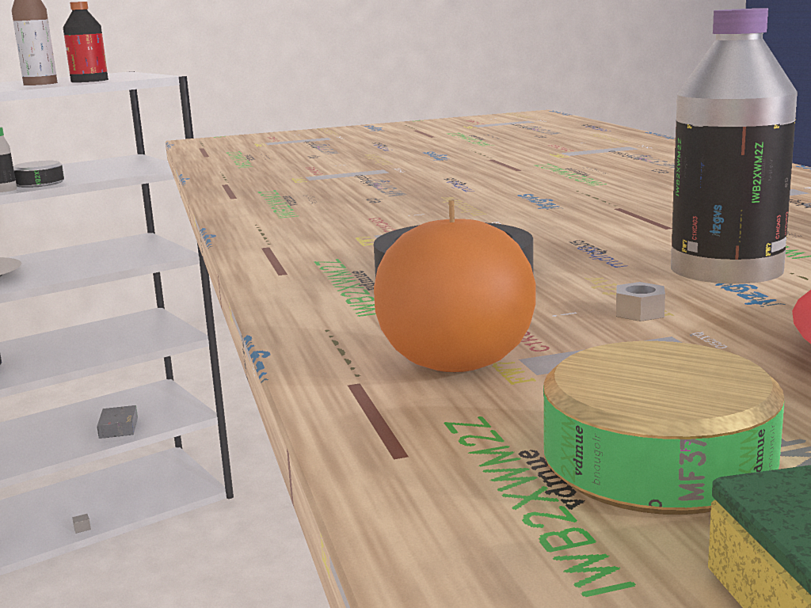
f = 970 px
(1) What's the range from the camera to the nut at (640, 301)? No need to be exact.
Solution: 20 in
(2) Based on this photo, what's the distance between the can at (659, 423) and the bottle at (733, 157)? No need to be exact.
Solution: 11 in
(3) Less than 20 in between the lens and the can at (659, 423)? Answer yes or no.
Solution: Yes
